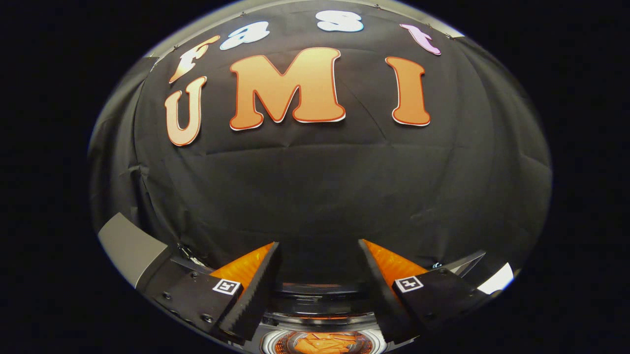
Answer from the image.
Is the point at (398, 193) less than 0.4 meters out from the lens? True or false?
false
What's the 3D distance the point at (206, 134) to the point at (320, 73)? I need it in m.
0.476
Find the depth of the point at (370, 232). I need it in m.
0.605
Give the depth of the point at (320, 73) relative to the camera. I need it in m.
0.391
